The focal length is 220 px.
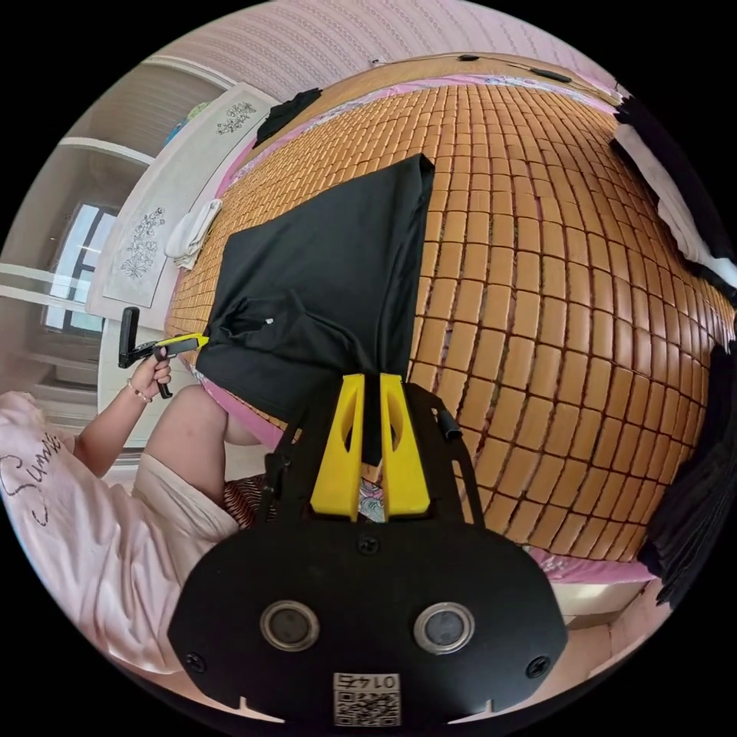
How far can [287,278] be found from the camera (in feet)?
0.87

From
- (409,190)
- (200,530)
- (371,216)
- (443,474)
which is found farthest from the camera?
(200,530)

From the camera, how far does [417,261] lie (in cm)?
18.3

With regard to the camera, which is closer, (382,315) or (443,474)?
(443,474)

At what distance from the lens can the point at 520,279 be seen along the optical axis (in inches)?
5.74

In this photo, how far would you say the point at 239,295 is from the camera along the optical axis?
0.34m

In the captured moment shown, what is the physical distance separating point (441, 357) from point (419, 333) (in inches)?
1.16

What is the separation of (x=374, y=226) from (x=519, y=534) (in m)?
0.33

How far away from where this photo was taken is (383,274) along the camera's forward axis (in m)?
0.19

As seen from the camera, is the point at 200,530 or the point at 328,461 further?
the point at 200,530

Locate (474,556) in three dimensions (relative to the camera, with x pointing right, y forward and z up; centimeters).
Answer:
(2.6, 3.9, -4.5)

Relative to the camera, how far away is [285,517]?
5.3 centimetres

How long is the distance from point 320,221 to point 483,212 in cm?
20.8

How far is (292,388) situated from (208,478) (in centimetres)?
33.6

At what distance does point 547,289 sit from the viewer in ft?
0.44

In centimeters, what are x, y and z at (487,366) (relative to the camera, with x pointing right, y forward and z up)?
(9.4, 15.7, 0.9)

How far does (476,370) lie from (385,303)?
3.81 inches

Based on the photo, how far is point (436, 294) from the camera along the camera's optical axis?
0.18 metres

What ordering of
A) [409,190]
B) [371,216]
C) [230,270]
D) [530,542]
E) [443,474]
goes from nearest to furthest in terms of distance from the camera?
1. [443,474]
2. [530,542]
3. [409,190]
4. [371,216]
5. [230,270]

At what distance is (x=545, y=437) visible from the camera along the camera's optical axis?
0.426ft

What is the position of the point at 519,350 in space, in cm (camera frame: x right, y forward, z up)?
(11.8, 14.5, 2.1)

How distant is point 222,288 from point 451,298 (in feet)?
1.47

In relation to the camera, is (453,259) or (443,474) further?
(453,259)
